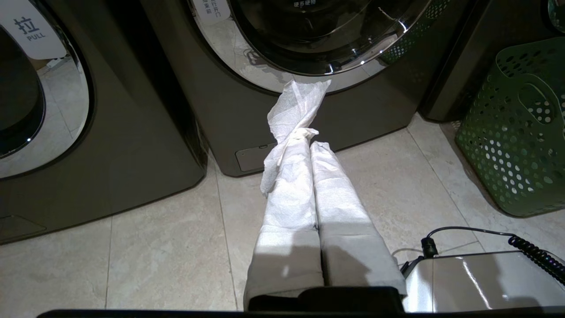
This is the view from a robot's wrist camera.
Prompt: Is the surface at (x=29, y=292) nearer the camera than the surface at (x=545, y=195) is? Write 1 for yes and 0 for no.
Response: 0

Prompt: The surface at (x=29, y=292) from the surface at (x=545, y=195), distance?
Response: Around 1399 mm

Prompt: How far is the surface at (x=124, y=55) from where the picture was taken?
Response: Around 511 mm

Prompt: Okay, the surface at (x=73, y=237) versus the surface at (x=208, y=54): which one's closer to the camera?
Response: The surface at (x=208, y=54)

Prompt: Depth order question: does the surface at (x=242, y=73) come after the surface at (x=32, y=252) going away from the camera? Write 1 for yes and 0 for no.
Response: 0

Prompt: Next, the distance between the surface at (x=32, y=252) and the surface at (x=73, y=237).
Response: Around 123 mm

